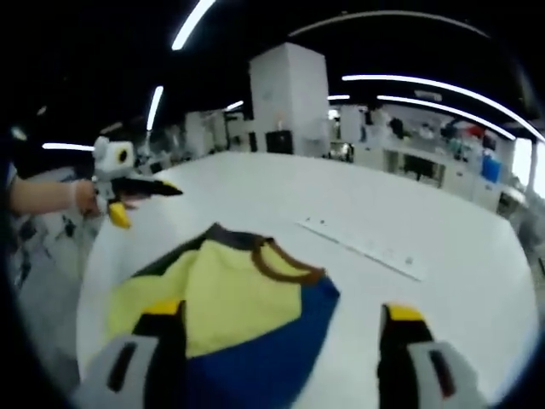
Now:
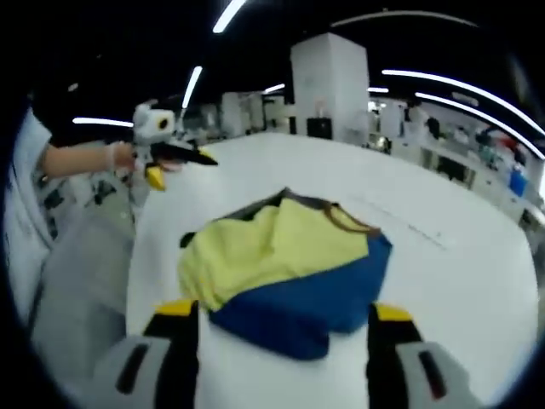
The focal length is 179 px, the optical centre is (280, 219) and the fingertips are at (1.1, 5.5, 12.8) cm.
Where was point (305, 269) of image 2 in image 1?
[217, 343]
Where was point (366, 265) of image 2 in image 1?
[299, 329]
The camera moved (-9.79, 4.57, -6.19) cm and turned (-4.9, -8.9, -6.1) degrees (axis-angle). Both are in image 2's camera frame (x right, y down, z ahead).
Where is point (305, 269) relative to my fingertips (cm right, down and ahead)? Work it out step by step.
Same point in image 1: (217, 343)
Lens distortion: too large to triangulate
Depth ~ 25.0 cm
Right of the camera ~ 3.6 cm
Down from the camera ~ 7.3 cm
Offset = (right, down, depth) - fingertips = (3.6, 7.3, 25.0) - (1.1, 5.5, 12.8) = (2.5, 1.8, 12.2) cm
Is that point where the fingertips would close? no
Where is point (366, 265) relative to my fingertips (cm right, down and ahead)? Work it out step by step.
Same point in image 1: (299, 329)
Lens distortion: too large to triangulate
Depth ~ 24.5 cm
Right of the camera ~ 13.2 cm
Down from the camera ~ 7.0 cm
Offset = (right, down, depth) - fingertips = (13.2, 7.0, 24.5) - (1.1, 5.5, 12.8) = (12.1, 1.5, 11.7) cm
Is that point where the fingertips would close? no
